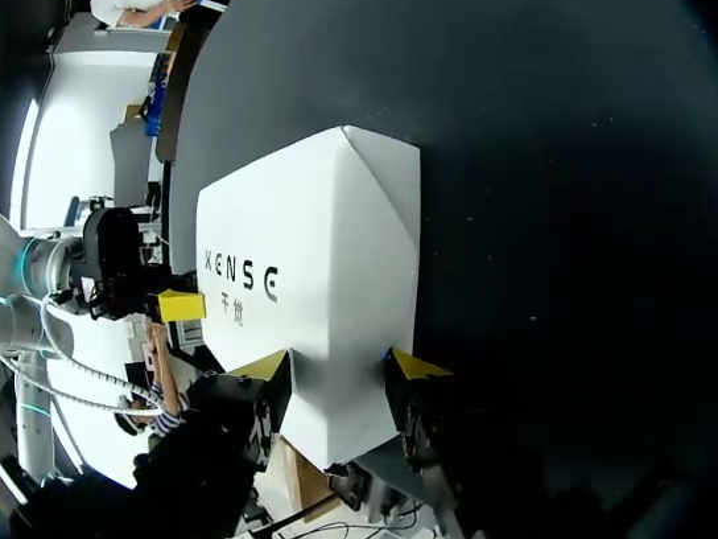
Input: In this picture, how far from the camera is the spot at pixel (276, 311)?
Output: 11.6 cm.
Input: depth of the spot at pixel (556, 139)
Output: 6.8 cm.
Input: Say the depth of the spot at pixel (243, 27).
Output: 26.1 cm.
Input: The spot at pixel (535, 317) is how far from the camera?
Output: 8.0 cm.
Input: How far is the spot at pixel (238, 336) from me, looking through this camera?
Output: 15.3 cm.
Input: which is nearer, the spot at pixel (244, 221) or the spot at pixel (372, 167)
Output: The spot at pixel (372, 167).
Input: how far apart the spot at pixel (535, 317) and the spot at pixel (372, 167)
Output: 7.6 cm.
